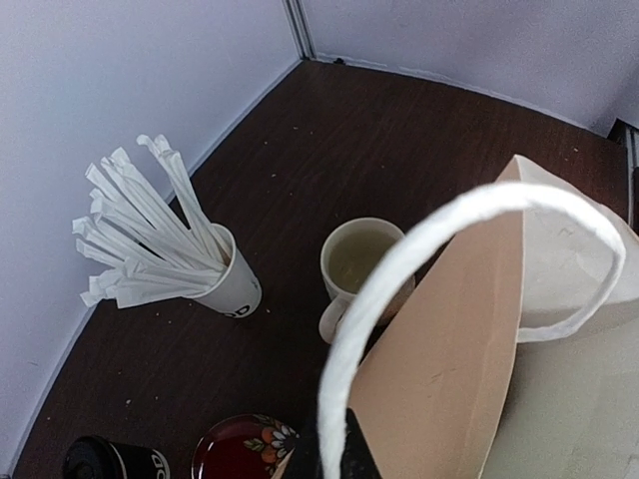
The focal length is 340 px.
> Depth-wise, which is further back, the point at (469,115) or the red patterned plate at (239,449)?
The point at (469,115) is the more distant one.
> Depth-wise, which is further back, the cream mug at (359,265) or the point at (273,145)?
The point at (273,145) is the more distant one.
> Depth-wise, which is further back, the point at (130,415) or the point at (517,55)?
The point at (517,55) is the more distant one.
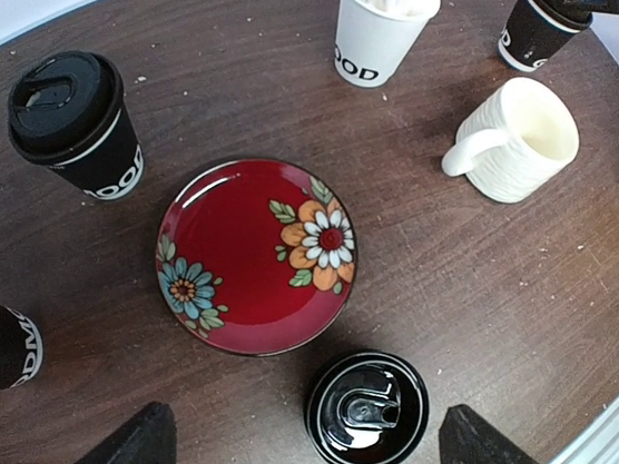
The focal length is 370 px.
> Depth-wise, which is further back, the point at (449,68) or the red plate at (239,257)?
The point at (449,68) is the more distant one.
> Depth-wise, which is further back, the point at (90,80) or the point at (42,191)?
The point at (42,191) is the more distant one.
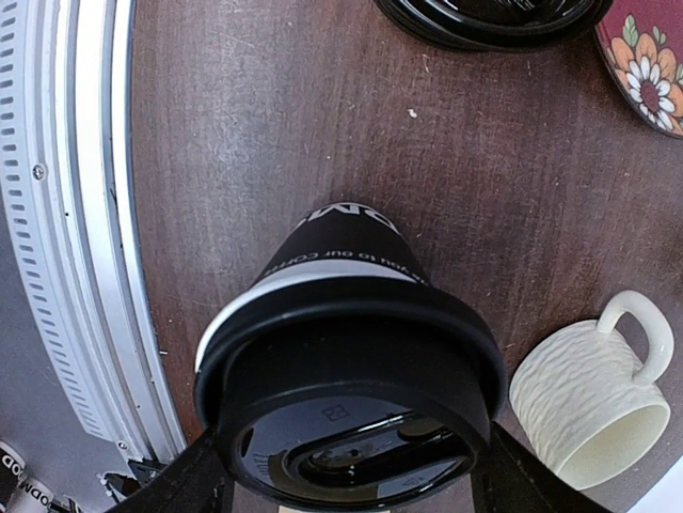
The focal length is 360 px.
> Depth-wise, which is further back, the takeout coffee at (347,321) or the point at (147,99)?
The point at (147,99) is the more distant one.
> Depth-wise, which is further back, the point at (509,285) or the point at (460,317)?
The point at (509,285) is the more distant one.
